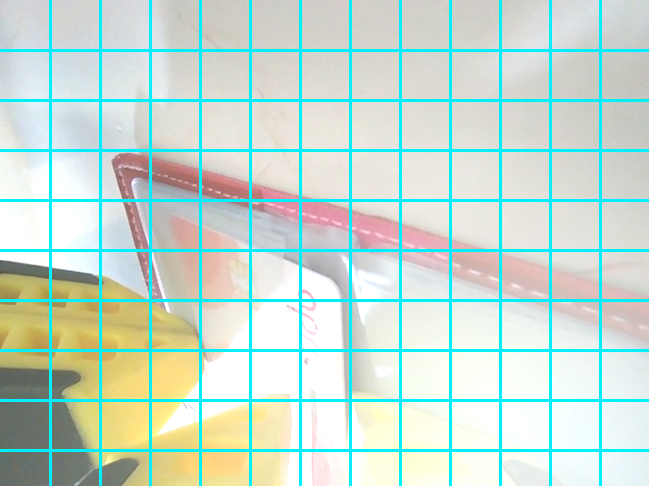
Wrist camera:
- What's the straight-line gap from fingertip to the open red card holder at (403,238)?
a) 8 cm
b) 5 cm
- b
